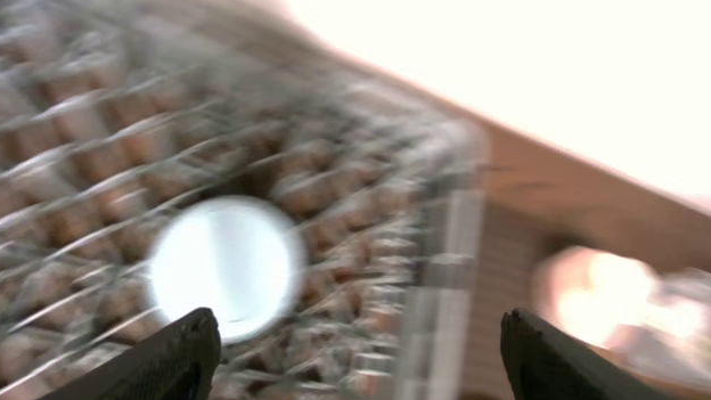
Question: Give me the depth of the spot at (442, 227).
1. 375 mm
2. 192 mm
3. 50 mm
4. 98 mm
Answer: 1.

Question: From the camera, how far is the spot at (565, 349)?
1. 250 mm
2. 135 mm
3. 72 mm
Answer: 3.

Question: Compute the depth of the spot at (161, 369) in camera coordinates.
1. 52 mm
2. 75 mm
Answer: 2.

Question: How far would I have to move to get from the spot at (565, 349) to the spot at (519, 307) in a straight line?
1. 438 mm
2. 252 mm
Answer: 1.

Question: distance from camera to the spot at (304, 264)?
1. 736 mm
2. 520 mm
3. 367 mm
Answer: 3.

